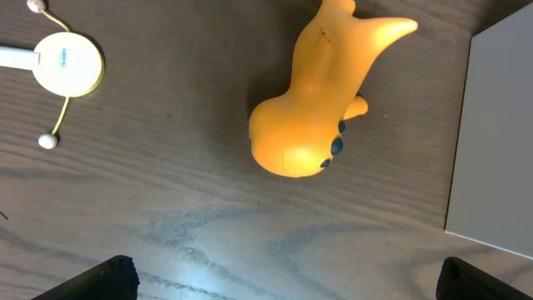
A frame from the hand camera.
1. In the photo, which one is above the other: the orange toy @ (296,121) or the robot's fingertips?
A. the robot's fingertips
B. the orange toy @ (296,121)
B
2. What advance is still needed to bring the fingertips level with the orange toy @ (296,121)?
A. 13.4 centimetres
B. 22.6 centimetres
A
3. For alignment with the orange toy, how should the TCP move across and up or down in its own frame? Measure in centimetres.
right: 1.0 centimetres, up: 0.1 centimetres
